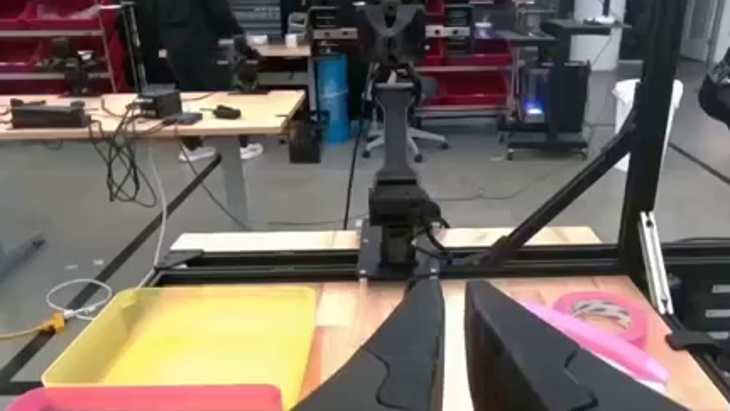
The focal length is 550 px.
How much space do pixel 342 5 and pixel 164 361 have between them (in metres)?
3.78

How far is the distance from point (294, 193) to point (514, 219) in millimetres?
1333

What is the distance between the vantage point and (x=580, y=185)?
2.557ft

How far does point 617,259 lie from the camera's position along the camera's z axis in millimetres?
825

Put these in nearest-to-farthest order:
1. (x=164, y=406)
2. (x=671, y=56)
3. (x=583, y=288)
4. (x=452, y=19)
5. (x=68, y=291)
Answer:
(x=164, y=406) < (x=671, y=56) < (x=583, y=288) < (x=68, y=291) < (x=452, y=19)

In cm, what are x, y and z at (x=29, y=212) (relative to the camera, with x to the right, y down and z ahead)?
(-200.3, 4.1, 341.7)

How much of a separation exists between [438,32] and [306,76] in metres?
1.02

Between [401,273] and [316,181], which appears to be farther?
[316,181]

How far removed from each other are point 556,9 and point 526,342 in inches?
162.27

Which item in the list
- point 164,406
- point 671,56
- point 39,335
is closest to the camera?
point 164,406

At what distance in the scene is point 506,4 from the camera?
12.097ft

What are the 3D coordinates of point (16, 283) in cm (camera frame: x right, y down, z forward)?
(-163.0, 36.5, 266.9)

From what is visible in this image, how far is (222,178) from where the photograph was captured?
3.65m

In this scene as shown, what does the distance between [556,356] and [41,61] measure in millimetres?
4643

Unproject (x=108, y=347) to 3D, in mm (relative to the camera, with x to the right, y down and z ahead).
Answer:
(-303, 169, 670)

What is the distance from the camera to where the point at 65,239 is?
305.7 centimetres

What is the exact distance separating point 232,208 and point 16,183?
2129mm

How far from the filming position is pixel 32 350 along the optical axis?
2.19 metres

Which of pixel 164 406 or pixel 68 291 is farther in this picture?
pixel 68 291

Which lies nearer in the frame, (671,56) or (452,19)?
(671,56)

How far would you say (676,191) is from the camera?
318.1 centimetres

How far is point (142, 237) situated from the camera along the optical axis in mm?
3040

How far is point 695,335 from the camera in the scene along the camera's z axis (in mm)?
658
